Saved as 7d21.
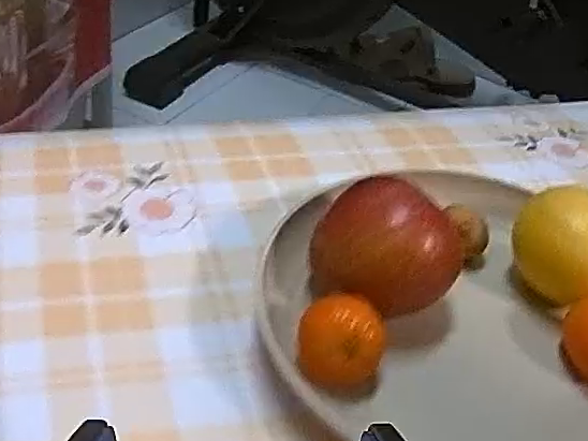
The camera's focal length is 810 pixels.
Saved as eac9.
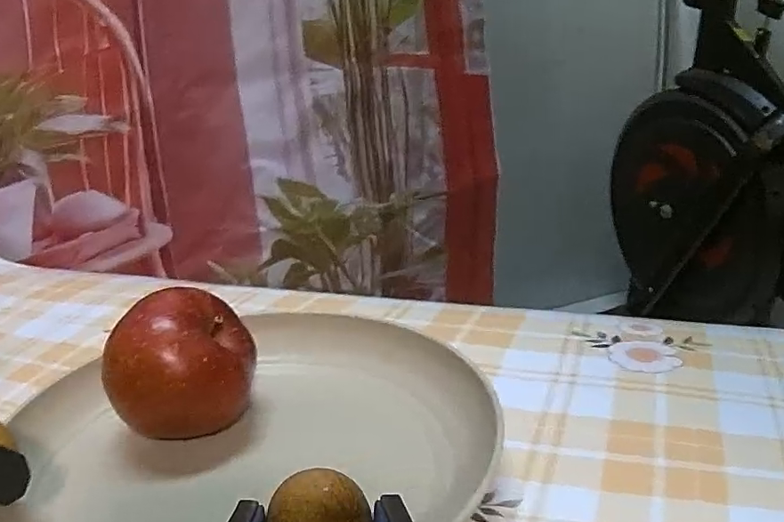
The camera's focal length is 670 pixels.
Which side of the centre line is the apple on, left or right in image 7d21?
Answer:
Right
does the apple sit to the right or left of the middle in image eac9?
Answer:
Left
